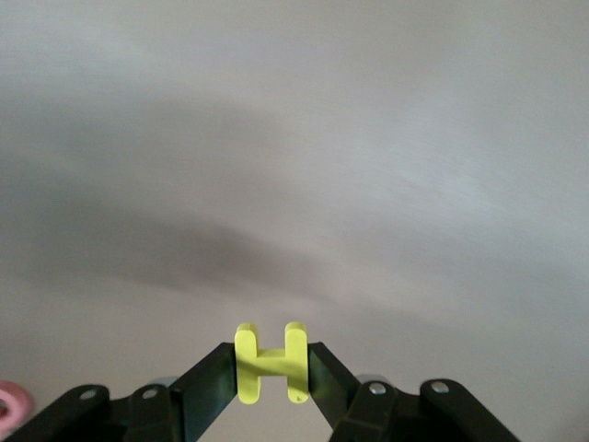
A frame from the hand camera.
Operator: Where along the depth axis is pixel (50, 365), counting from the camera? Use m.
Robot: 0.246 m or so.
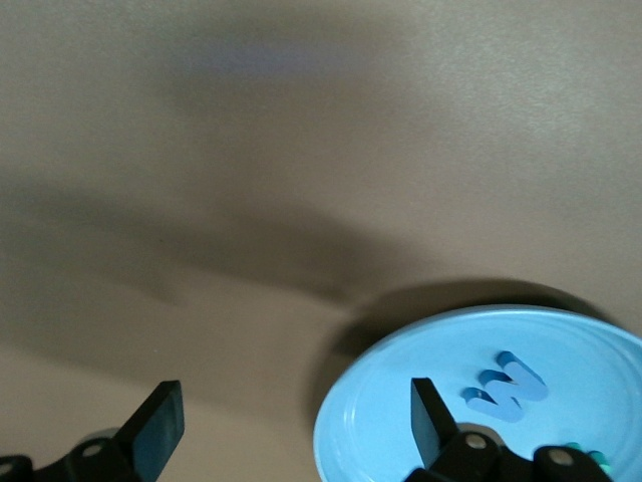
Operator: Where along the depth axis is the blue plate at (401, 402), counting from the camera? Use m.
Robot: 0.225 m or so.
